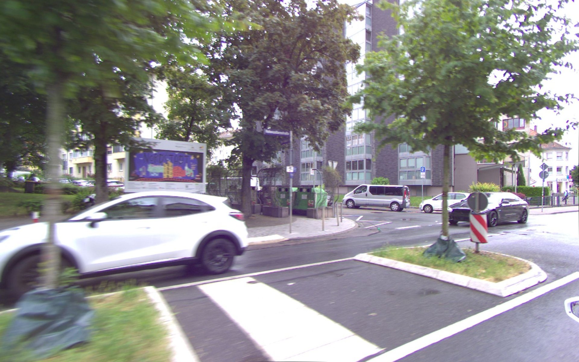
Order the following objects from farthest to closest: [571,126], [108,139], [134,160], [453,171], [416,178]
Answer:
1. [453,171]
2. [416,178]
3. [134,160]
4. [108,139]
5. [571,126]

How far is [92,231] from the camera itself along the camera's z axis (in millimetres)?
4499

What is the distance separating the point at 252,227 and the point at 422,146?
355 centimetres

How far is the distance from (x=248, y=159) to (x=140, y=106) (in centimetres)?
651

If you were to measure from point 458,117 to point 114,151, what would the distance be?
56.2 meters

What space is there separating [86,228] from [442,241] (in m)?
6.15

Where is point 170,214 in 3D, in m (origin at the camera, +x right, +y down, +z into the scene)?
(-2.16, 0.53, 5.31)

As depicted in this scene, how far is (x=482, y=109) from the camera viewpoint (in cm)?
526

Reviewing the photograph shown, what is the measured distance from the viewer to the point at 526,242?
798cm

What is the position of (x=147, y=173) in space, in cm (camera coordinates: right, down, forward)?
(-553, -38, 1139)

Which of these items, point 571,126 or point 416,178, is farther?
point 416,178

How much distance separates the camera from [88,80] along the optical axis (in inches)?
121

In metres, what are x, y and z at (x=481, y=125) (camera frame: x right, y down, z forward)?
(3.39, -0.98, 5.31)

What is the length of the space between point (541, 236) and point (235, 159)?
13.3 meters

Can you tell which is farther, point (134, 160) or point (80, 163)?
point (80, 163)

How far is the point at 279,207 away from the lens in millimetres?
15525

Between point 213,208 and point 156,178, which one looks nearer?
point 213,208

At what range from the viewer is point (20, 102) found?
1439 centimetres

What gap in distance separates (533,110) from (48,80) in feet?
21.7

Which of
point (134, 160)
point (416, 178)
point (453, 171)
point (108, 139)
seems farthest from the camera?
point (453, 171)

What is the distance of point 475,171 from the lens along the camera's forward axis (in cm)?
3424

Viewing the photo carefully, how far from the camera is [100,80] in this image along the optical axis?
2.88 metres

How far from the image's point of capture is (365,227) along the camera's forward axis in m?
11.7
